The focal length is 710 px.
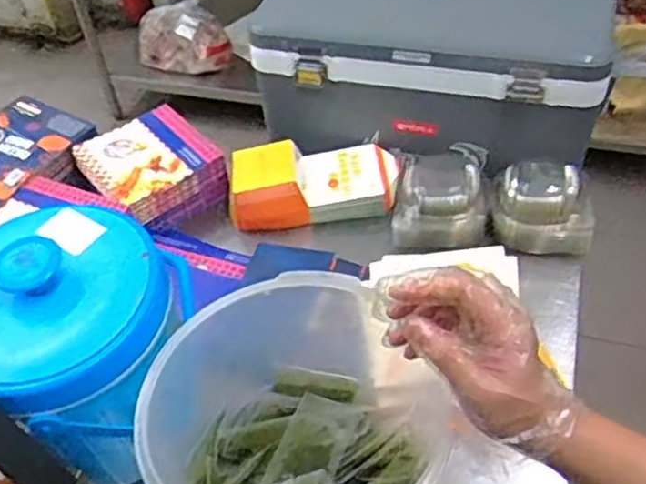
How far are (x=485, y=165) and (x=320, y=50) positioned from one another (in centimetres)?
27.7

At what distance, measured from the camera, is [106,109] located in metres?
2.50

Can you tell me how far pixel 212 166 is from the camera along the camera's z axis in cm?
100.0

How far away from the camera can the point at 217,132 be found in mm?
2457

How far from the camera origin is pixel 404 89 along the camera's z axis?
97.6 cm

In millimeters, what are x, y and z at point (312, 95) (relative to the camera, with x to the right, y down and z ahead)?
(-15, -214, 1029)

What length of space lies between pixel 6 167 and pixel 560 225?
30.84 inches

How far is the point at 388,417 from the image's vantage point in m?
0.74

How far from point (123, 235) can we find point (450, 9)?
84.0 centimetres

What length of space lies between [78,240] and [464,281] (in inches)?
15.52

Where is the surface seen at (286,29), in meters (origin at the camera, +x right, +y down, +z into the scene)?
(-0.075, -0.429, 1.430)

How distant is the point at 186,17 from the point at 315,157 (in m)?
1.36

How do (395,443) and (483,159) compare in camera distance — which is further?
(483,159)

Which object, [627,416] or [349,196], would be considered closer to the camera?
[349,196]

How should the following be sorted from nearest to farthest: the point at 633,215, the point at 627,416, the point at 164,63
the point at 627,416
the point at 633,215
the point at 164,63

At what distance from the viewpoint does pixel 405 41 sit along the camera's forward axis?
139.7 cm

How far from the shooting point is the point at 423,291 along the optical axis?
464mm

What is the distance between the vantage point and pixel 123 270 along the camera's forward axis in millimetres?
655

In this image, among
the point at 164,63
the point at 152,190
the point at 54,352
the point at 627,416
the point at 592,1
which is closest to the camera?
the point at 54,352

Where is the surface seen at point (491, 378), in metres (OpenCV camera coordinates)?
(0.109, 0.088, 0.458)

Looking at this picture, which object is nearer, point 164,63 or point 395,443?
point 395,443

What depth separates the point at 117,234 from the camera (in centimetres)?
68.1

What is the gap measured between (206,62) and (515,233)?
5.273 feet
